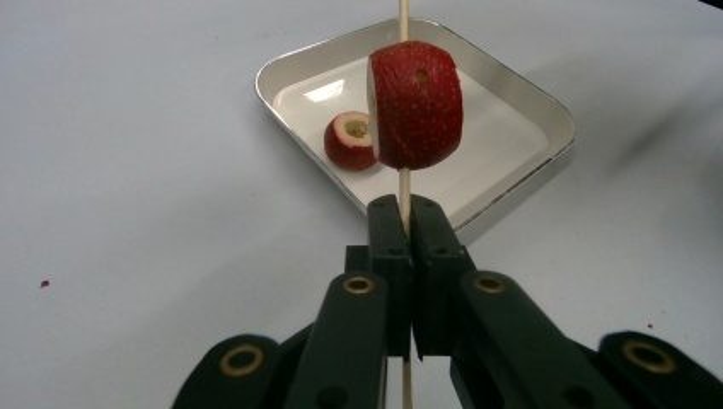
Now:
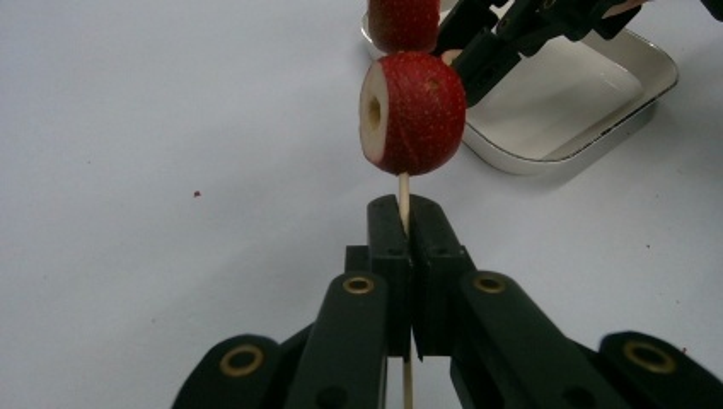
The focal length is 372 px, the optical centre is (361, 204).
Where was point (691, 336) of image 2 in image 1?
out of view
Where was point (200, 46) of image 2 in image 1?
[89, 104]
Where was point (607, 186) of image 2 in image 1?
[505, 252]
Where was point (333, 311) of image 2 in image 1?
on the gripper
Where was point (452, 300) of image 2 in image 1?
on the gripper
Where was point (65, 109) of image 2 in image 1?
out of view
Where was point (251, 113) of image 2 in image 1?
[133, 181]
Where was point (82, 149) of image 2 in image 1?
out of view
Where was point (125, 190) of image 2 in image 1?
out of view
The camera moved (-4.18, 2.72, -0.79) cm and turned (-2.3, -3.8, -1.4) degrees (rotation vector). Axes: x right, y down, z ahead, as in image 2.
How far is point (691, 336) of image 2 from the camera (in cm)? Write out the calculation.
Same point in image 1: out of view, so can't triangulate
Depth by eye ≈ 14.6 cm
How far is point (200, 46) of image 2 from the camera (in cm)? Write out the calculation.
Same point in image 1: (89, 104)
Lens distortion: small
With the camera's turn undone = (89, 104) rotated by (2.3, 3.8, 1.4) degrees = (125, 86)
Shift in x = 125 - 200 = -75 px
Pixels from centre = 125 - 361 = -236 px
Depth = (focal length · move right - pixels from centre · move ahead) / shift = (372 · (-4.18) - (-236) · (-0.79)) / (-75) = (-1554.96 - 186.44) / (-75) = -1741.4 / (-75) = 23.2 cm
